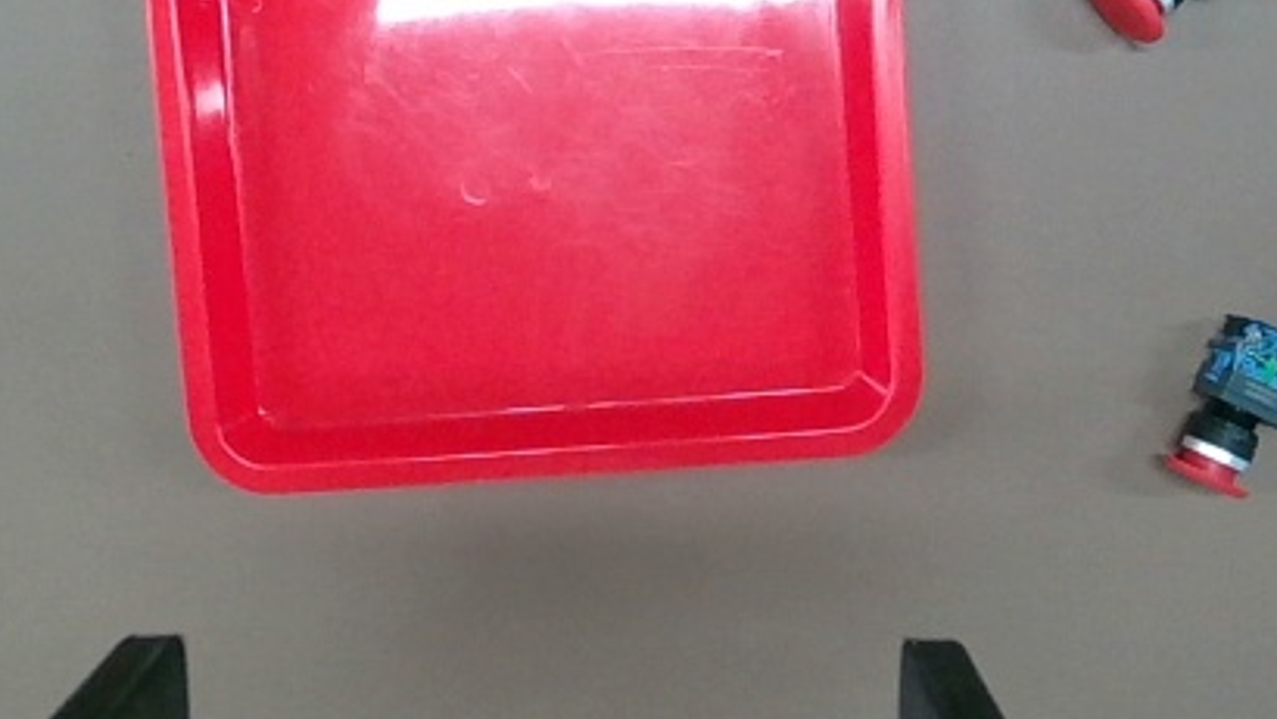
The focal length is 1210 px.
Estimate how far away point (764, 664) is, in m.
0.576
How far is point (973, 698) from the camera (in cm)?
13.3
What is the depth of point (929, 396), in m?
0.566
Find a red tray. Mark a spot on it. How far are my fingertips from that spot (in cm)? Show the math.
Where the fingertips would meet: pixel (547, 666), depth ~ 16.4 cm
Red tray: pixel (540, 163), depth ~ 56.1 cm
Forward = object depth - fingertip depth = 56.1 - 16.4 = 39.7 cm
Right of the fingertips ~ -2.8 cm
Down from the fingertips ~ -8.4 cm
Total distance = sqrt(forward**2 + right**2 + down**2) = sqrt(39.7**2 + (-2.8)**2 + (-8.4)**2) = 40.7 cm
